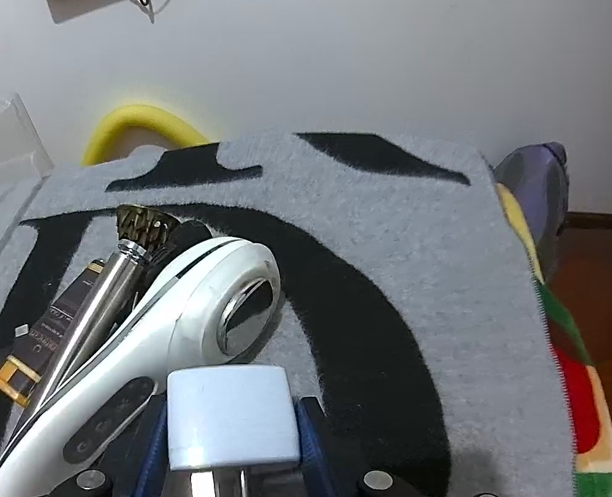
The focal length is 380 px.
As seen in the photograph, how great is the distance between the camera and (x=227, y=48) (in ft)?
2.920

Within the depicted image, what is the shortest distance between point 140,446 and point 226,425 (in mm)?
24

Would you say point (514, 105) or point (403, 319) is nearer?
point (403, 319)

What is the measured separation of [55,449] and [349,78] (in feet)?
3.462

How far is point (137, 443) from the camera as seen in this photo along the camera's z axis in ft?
0.259

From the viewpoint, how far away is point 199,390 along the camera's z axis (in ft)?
0.325

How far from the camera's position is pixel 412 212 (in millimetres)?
198

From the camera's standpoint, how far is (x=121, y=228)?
16.3 centimetres

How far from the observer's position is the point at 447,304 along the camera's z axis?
15.9 centimetres

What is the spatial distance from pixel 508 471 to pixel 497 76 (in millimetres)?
1185

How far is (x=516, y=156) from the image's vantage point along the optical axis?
3.364ft

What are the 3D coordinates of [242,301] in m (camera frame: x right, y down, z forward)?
(-0.022, 0.018, 0.128)

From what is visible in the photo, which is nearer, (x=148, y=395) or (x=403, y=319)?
(x=148, y=395)

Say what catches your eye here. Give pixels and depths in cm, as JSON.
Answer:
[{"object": "metal-handled brush", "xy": [114, 276], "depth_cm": 13.7}, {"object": "yellow foam tube", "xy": [138, 115], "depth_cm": 92.5}, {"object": "grey blanket", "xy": [392, 288], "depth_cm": 16.4}, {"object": "dark tube", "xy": [53, 337], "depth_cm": 13.0}, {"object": "pale blue plug adapter", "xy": [232, 417], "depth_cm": 9.5}]

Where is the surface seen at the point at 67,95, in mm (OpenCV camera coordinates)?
(-644, -475, 877)

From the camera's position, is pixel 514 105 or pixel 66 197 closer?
pixel 66 197

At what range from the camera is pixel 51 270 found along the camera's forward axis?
177mm

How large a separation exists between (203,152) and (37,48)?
0.974 m
